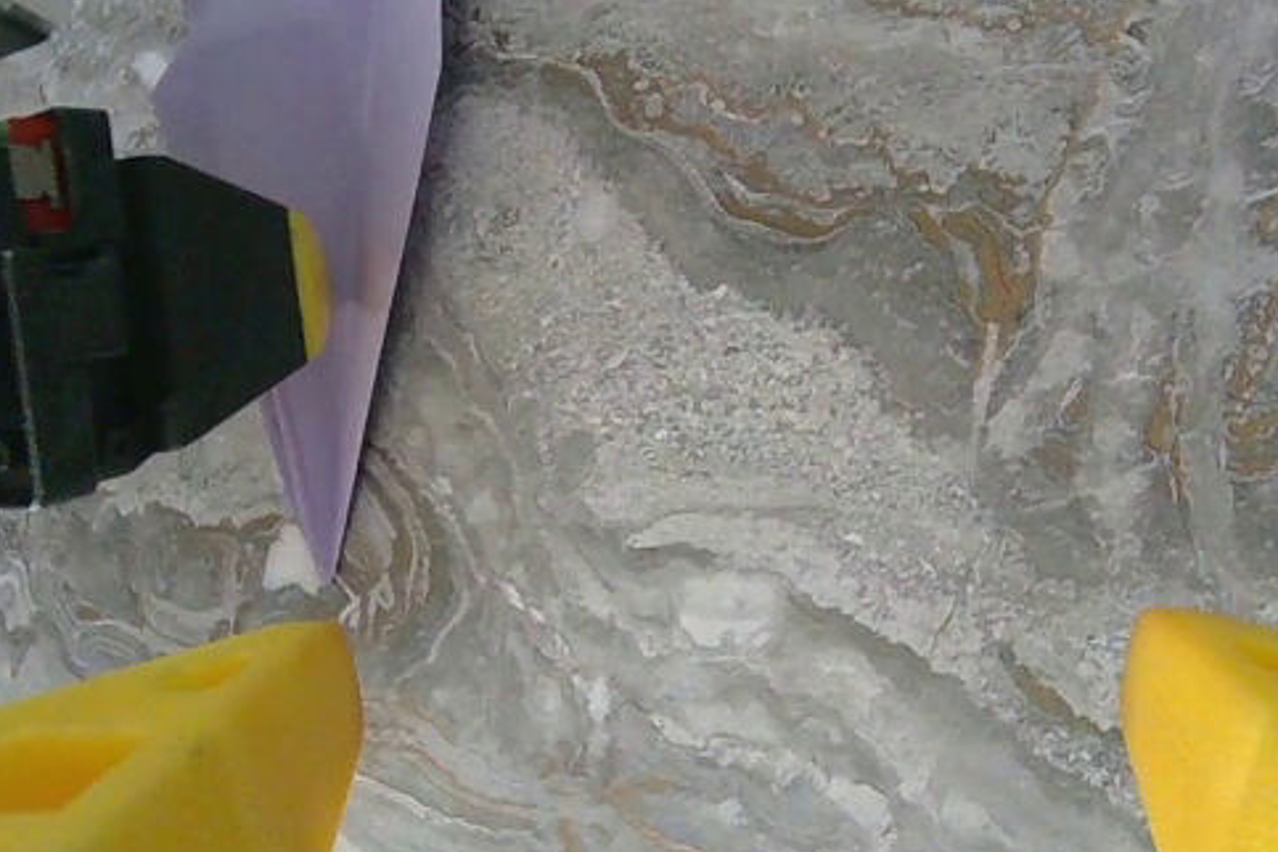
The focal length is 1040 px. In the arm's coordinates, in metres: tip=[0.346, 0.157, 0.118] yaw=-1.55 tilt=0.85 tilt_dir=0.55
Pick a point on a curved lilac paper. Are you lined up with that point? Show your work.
Curved lilac paper: pixel (295, 91)
Spot straight below the gripper: (1039, 609)
Gap right in the picture: about -0.187 m
Gap up in the picture: about 0.138 m
Picture right, in the arm's axes = (cos(yaw), sin(yaw)) = (cos(-1.55), sin(-1.55)) = (0.021, -1.000)
Picture up, in the arm's axes = (-sin(yaw), cos(yaw)) = (1.000, 0.021)
Move = gap right * picture right + gap up * picture up = -0.187 * (0.021, -1.000) + 0.138 * (1.000, 0.021) = (0.134, 0.190) m
Target = tip + move = (0.346, 0.157) + (0.134, 0.190) = (0.480, 0.347) m
Length of the move = sqrt(0.134^2 + 0.190^2) = 0.232 m
Lined up (within 0.02 m)? 0.232 >= 0.02, so no
